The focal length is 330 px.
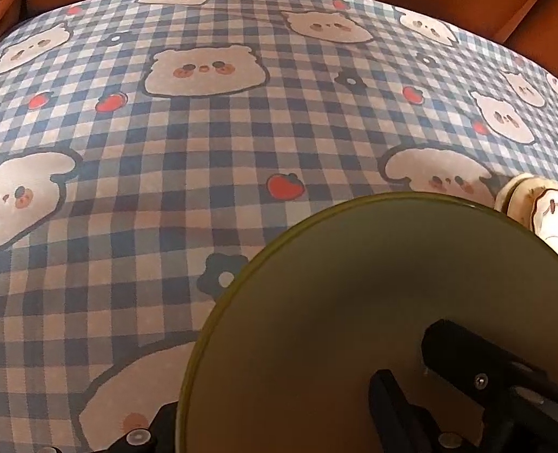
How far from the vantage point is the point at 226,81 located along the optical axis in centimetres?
25.1

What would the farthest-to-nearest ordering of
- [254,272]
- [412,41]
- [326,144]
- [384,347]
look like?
[412,41], [326,144], [384,347], [254,272]

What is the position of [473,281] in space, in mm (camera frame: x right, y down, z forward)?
(67, 16, 99)

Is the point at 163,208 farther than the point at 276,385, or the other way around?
the point at 163,208

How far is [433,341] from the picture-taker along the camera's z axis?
10.4cm

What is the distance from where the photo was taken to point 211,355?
7.6 cm

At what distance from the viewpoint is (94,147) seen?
0.20 m

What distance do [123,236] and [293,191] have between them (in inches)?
4.17

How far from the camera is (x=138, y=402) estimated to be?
13.8 cm

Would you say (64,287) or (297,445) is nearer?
(297,445)

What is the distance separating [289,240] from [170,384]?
109 mm

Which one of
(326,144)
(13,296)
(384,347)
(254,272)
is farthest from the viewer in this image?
(326,144)

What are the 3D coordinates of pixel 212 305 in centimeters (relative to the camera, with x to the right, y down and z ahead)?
(-3.5, 4.0, 16.8)

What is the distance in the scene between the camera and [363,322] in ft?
0.35

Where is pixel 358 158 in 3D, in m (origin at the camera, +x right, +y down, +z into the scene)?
(0.056, -0.051, 0.233)

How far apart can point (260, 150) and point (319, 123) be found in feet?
0.18

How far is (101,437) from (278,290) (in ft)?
0.43

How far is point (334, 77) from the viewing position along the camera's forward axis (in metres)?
0.28

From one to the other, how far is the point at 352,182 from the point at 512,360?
0.16 metres

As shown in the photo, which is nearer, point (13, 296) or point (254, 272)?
point (254, 272)

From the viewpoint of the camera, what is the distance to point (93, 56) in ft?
0.83

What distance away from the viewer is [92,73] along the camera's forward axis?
240mm

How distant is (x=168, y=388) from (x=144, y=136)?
16.3 centimetres
